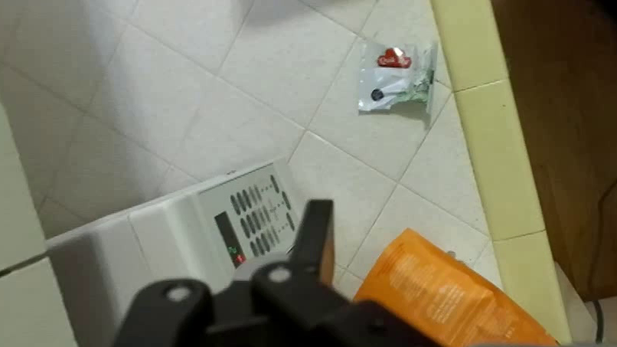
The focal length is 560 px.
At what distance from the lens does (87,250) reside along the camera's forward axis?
354 millimetres

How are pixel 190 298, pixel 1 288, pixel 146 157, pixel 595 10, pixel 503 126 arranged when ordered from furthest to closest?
pixel 595 10, pixel 146 157, pixel 503 126, pixel 1 288, pixel 190 298

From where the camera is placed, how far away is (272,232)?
18.63 inches

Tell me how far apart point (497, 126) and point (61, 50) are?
1.530ft

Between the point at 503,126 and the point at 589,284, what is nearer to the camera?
the point at 503,126

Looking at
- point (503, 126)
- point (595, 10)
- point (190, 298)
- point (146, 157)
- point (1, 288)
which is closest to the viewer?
point (190, 298)

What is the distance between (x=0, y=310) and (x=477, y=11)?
45.0 centimetres

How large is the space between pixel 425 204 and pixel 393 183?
3.9cm

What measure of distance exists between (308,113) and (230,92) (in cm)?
8.5

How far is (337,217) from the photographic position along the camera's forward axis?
58.6 centimetres

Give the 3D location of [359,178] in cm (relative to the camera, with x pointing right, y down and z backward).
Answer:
(5.3, 0.5, -57.5)

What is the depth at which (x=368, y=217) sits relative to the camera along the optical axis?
578mm

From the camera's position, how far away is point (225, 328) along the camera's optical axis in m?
0.113

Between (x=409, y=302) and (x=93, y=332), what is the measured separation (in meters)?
0.275

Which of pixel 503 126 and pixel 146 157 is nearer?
pixel 503 126

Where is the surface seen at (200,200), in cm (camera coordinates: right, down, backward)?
(-7.0, 1.7, -38.2)

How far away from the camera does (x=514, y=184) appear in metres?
0.535

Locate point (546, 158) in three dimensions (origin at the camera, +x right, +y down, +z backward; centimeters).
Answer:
(59.8, -3.6, -135.5)

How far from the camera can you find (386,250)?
54.2cm

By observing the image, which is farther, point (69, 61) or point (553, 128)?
point (553, 128)

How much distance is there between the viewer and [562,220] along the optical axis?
1367mm

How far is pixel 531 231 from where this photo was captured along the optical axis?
1.764 ft

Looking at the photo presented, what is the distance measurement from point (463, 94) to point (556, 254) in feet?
3.335
